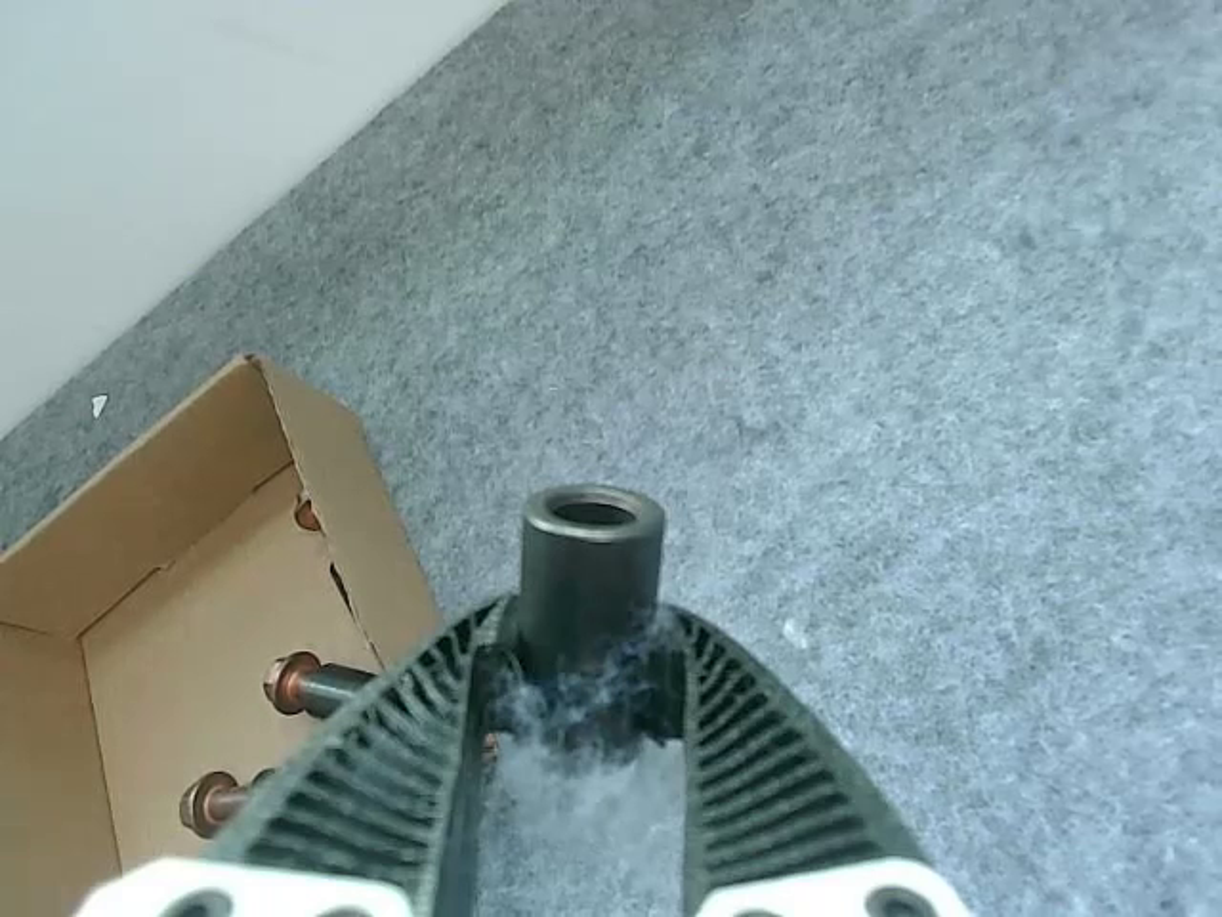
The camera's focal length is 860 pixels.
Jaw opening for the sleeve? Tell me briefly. Looks like 1.8 centimeters.
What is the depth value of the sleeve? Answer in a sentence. I'd say 10.7 centimeters.
